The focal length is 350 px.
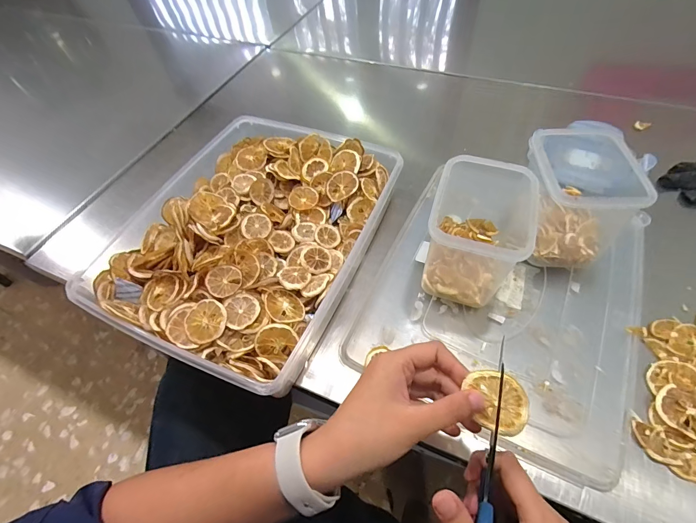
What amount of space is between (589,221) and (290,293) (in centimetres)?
36.6

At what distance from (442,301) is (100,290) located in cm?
40.3

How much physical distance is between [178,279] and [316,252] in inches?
6.26

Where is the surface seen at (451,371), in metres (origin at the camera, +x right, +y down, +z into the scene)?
(0.082, 0.087, 0.272)

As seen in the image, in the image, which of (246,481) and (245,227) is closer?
(246,481)

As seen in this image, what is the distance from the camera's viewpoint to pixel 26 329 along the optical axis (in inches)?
48.37

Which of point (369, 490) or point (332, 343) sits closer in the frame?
point (332, 343)

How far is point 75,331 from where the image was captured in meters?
1.222

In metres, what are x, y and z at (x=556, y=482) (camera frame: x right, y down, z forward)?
(0.184, 0.195, 0.306)

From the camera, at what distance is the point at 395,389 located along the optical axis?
0.263 metres

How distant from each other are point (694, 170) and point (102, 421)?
1483 millimetres

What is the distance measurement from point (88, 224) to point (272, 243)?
0.352 metres

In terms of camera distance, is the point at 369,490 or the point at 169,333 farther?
the point at 369,490

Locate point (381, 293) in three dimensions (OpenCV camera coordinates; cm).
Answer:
(4.1, 3.9, 42.6)

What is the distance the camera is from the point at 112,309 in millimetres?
358

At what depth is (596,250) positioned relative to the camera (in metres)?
0.406

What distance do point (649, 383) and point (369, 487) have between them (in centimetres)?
78.9

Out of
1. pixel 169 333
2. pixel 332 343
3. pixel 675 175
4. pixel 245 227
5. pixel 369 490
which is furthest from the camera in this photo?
pixel 369 490

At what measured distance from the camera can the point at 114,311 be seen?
0.355 metres

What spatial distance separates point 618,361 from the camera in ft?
1.183

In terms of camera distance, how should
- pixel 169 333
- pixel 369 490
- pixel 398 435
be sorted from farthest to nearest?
1. pixel 369 490
2. pixel 169 333
3. pixel 398 435

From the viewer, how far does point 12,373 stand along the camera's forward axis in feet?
3.851

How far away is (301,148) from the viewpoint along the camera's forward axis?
1.665ft
